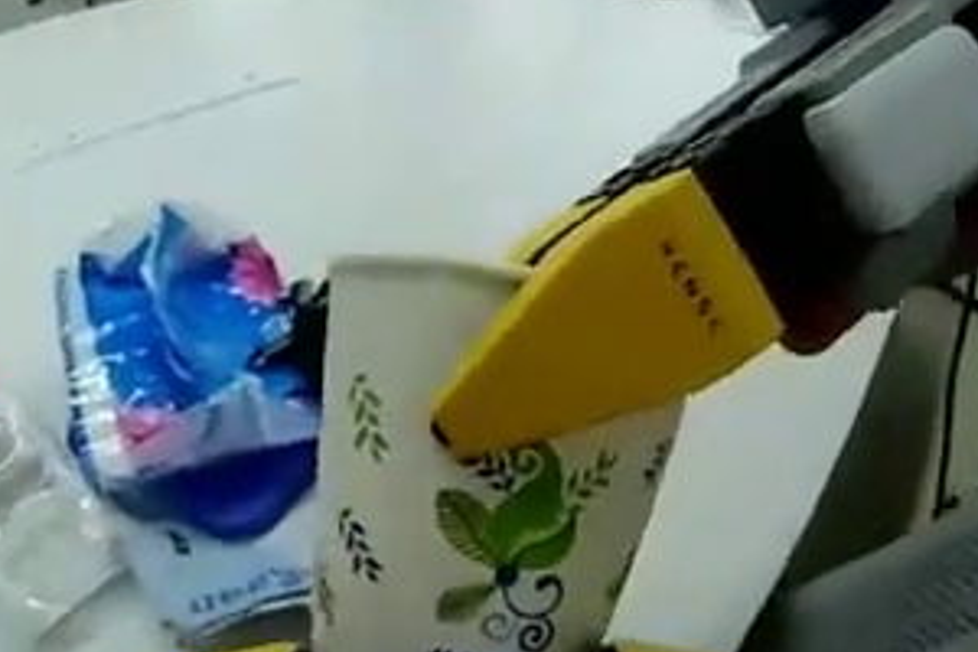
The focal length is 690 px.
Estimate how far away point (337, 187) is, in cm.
46.8
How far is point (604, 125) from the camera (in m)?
0.61
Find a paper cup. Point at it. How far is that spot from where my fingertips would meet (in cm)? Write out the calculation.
Where the fingertips would meet: at (439, 613), depth ≈ 12.4 cm
Paper cup: at (471, 578), depth ≈ 10.2 cm
Forward = object depth - fingertip depth = 10.2 - 12.4 = -2.2 cm
Right of the fingertips ≈ 0.5 cm
Down from the fingertips ≈ -1.5 cm
Total distance = sqrt(forward^2 + right^2 + down^2) = sqrt((-2.2)^2 + 0.5^2 + (-1.5)^2) = 2.7 cm
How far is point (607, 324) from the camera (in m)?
0.09
